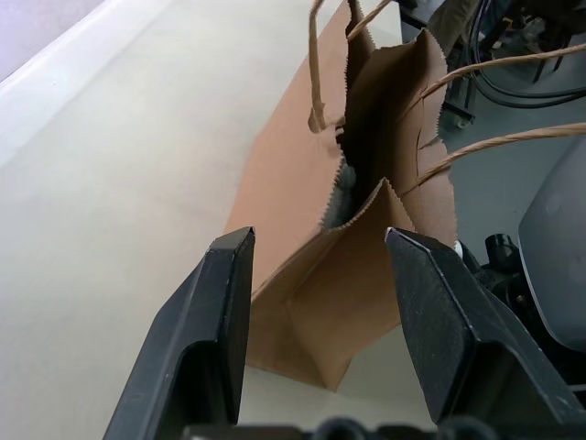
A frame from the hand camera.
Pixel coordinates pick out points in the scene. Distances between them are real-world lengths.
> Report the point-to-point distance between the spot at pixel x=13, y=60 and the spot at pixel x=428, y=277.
Approximately 0.363 m
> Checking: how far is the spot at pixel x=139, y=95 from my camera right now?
Approximately 0.311 m
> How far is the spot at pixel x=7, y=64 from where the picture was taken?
Approximately 0.281 m
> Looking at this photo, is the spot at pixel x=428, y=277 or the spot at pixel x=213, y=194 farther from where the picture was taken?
The spot at pixel x=213, y=194
